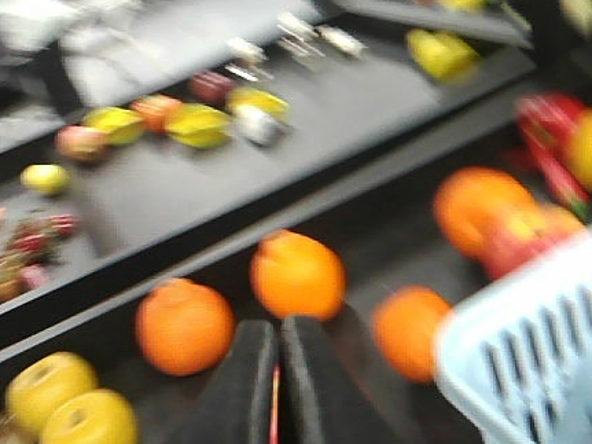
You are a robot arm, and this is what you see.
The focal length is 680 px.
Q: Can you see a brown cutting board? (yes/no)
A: No
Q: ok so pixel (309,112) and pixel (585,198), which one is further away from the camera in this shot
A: Pixel (309,112)
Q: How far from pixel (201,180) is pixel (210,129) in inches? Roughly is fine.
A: 6 in
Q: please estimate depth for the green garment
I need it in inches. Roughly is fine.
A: I can't tell, because I don't see any green garment.
